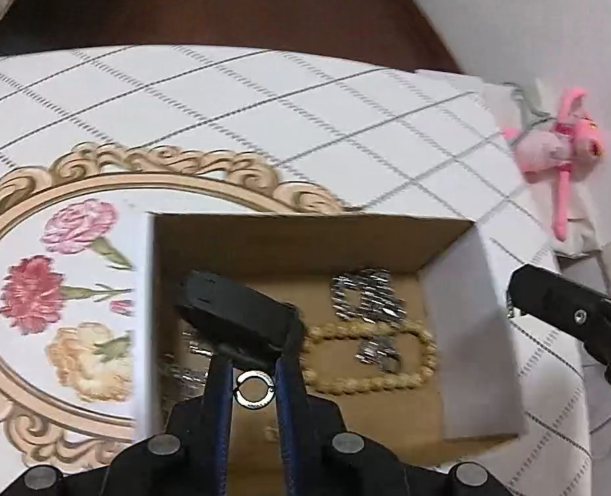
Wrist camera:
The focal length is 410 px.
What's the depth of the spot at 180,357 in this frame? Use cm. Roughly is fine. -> 20 centimetres
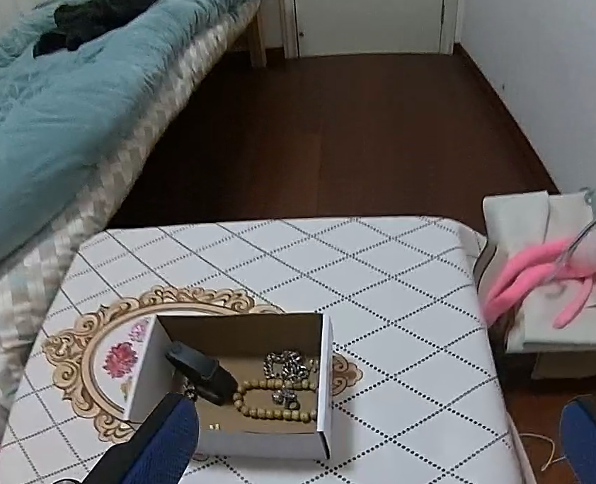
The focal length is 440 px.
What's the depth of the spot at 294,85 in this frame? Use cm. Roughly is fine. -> 201 centimetres
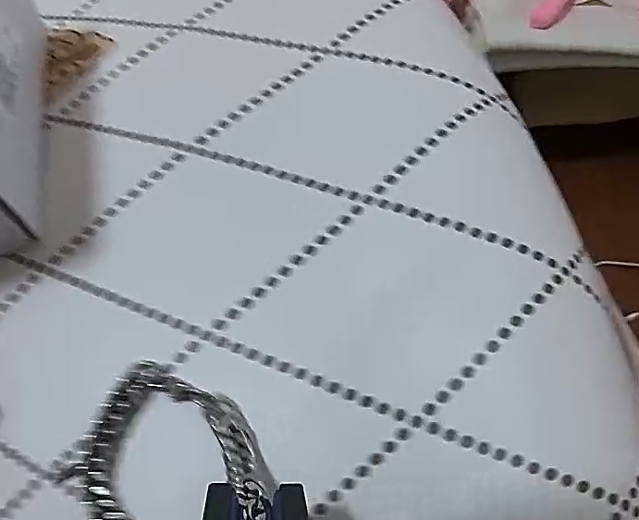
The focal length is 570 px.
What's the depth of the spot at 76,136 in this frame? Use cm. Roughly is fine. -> 20 centimetres
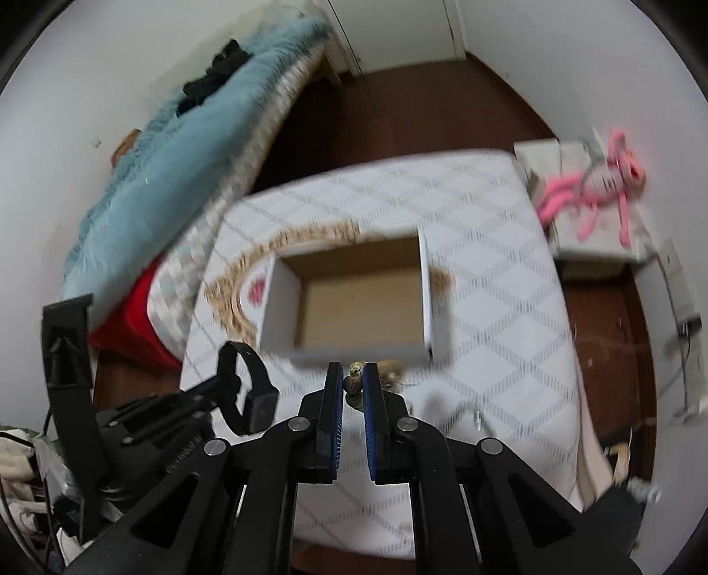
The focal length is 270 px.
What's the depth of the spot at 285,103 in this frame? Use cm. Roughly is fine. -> 83 centimetres
